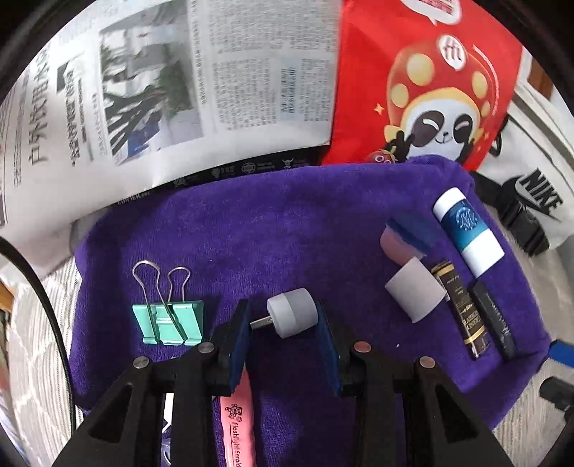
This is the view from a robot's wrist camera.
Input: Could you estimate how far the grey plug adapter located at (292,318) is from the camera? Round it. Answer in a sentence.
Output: From where the picture was taken, the grey plug adapter located at (292,318) is about 0.11 m away.
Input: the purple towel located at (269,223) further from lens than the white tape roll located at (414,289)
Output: Yep.
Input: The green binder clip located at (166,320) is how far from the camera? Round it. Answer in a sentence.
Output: By my estimate, the green binder clip located at (166,320) is 0.11 m from the camera.
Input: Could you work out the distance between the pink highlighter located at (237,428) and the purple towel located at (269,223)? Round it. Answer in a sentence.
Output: Taking depth into account, the pink highlighter located at (237,428) and the purple towel located at (269,223) are 0.13 m apart.
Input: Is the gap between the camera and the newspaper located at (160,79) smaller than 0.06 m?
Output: Nope.
